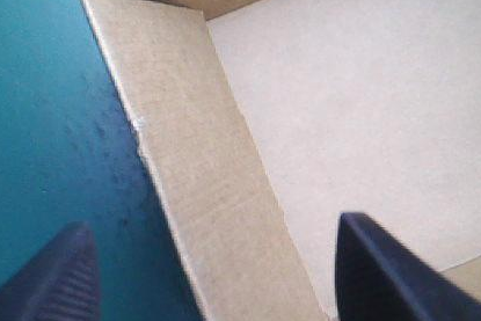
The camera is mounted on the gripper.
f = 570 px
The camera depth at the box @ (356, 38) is 13.5 in.
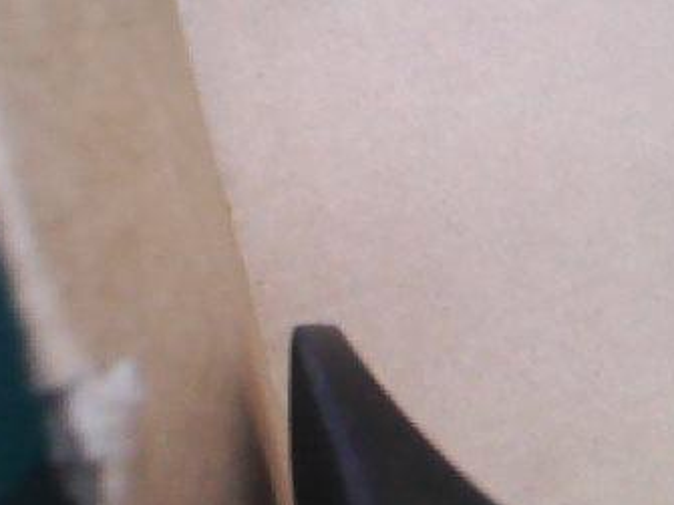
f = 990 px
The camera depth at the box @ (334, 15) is 6.3 in.
